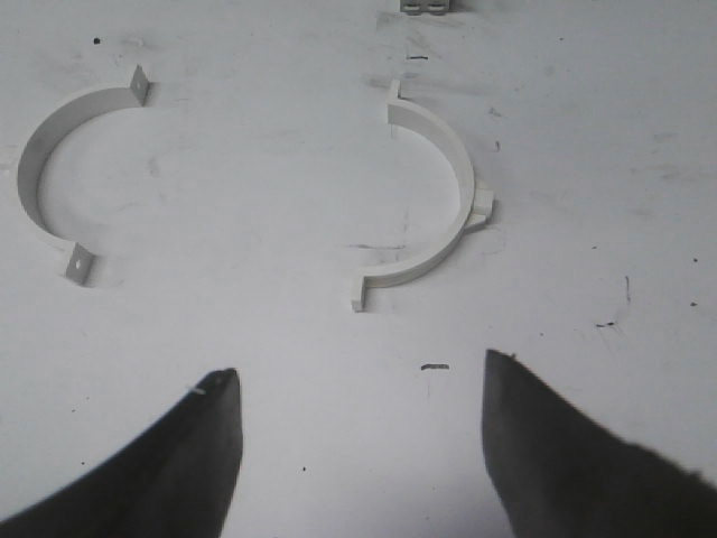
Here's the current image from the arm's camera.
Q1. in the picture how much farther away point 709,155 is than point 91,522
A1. 28.0 cm

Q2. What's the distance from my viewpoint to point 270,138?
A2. 36.8 cm

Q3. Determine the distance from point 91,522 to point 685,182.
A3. 36.6 cm

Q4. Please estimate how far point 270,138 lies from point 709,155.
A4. 27.7 cm

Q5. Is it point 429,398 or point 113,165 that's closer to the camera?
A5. point 429,398

